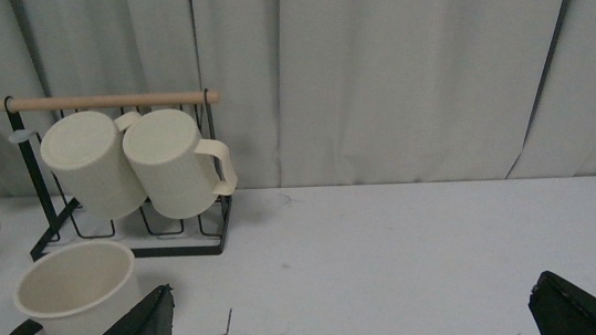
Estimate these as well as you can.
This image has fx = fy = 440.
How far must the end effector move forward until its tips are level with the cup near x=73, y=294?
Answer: About 0.232 meters
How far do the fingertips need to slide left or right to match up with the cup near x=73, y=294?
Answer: Left by 0.222 meters
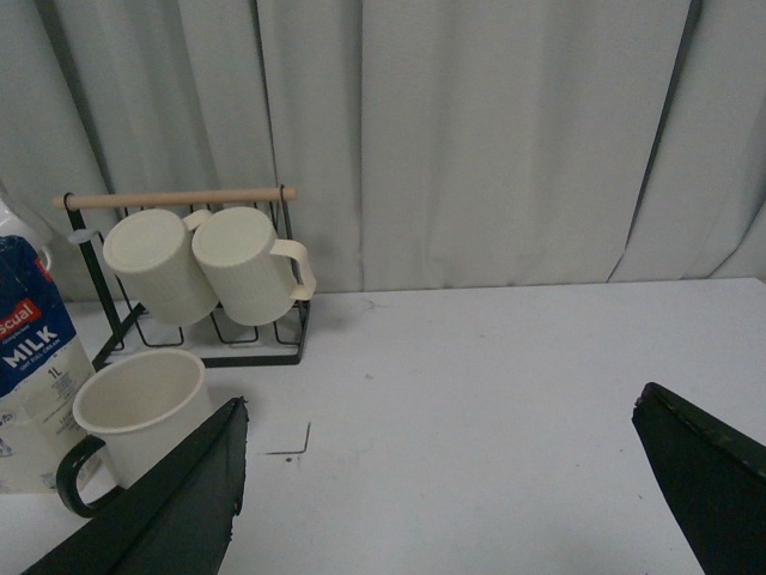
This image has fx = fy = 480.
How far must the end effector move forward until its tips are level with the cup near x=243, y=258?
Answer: About 0.305 meters
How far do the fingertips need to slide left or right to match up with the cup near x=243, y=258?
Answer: Left by 0.133 meters
